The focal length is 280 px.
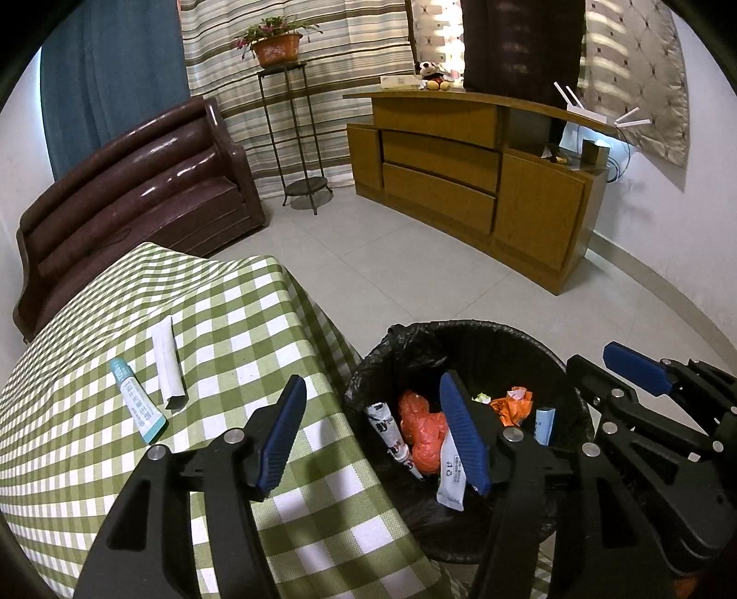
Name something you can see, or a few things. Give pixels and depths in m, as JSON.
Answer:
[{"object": "trash bin", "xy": [465, 330], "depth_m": 0.276}, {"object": "checked table", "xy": [221, 322], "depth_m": 0.194}]

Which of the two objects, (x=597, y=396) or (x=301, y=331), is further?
(x=301, y=331)

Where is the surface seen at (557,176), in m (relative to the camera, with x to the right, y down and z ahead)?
(0.593, -0.427, 0.687)

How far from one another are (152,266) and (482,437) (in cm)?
47.4

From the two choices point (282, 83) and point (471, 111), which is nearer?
point (471, 111)

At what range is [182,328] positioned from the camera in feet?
0.63

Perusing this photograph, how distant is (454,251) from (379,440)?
3.648 ft

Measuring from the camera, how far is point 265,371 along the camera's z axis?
16.2cm

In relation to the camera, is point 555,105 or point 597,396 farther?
point 555,105

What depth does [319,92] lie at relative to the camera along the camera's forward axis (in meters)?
1.39

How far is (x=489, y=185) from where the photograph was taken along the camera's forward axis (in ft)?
3.10

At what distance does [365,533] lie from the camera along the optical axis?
0.312ft

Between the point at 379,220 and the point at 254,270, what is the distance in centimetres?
134.0

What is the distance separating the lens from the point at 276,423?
8.3cm

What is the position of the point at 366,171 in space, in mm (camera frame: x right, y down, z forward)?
(-34, -812, 1514)

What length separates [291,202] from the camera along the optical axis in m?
1.75

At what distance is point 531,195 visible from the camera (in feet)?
2.67

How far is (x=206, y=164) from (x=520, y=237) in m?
1.86
